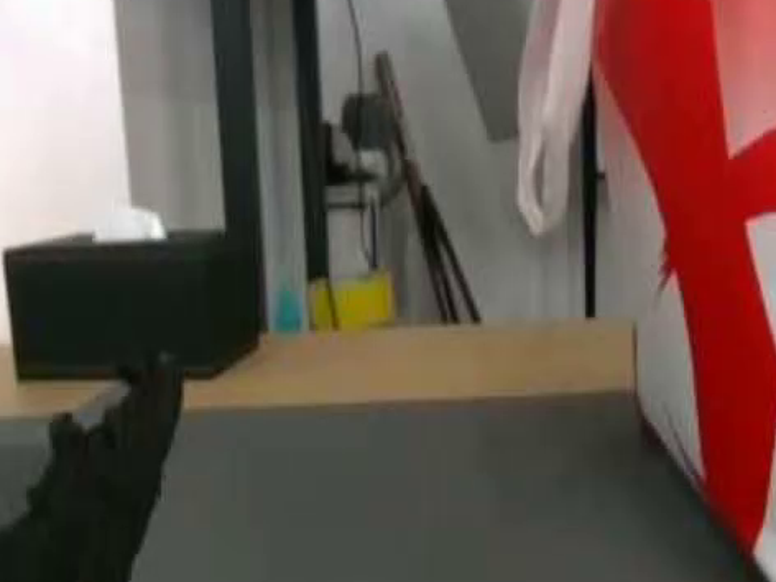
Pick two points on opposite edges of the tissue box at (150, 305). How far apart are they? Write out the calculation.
Real size ~ 22.3 cm
Opposite edges: (10, 311), (260, 302)
Size in pixels = sqrt((260 - 10)**2 + (311 - 302)**2) = 250 px
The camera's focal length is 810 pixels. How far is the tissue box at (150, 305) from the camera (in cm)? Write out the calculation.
Depth = focal length * real size / size in pixels = 810 * 22.3 / 250 = 72.3 cm
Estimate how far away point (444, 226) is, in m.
2.893
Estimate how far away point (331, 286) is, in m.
1.082
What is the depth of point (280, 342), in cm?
84.4
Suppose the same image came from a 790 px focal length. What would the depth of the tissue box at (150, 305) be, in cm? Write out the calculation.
Depth = focal length * real size / size in pixels = 790 * 22.3 / 250 = 70.5 cm
